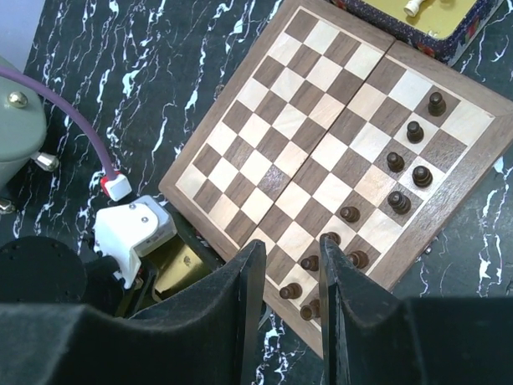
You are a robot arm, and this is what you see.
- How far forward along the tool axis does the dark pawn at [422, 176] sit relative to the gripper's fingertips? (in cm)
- About 12.2 cm.
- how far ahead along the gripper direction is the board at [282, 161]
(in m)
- I'd say 0.199 m.
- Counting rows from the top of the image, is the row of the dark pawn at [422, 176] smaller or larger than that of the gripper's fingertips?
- The row number is smaller for the dark pawn at [422, 176].
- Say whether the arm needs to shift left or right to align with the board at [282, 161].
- Pretty sure it's left.
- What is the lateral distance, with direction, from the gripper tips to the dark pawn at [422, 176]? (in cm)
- 10.1 cm to the right or so.
